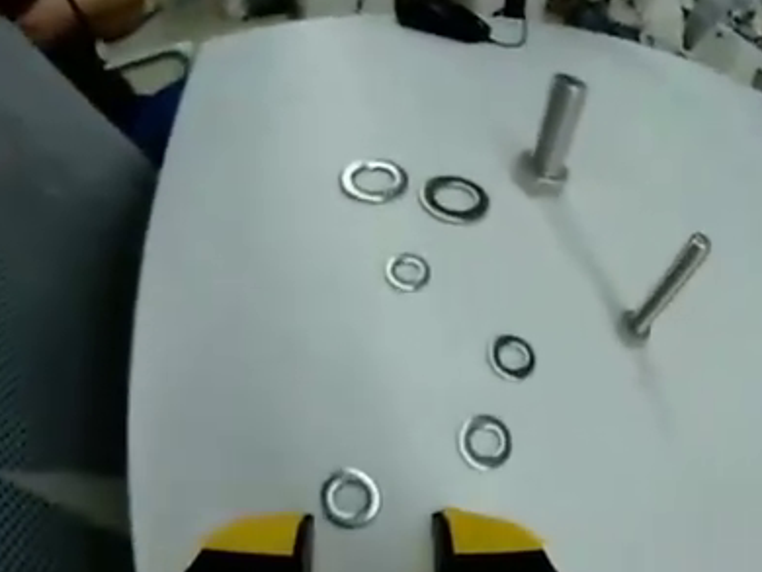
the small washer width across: 0.8 in
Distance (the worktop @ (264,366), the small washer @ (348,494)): 2.3 in
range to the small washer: 5.1 in
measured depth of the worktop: 6.2 in
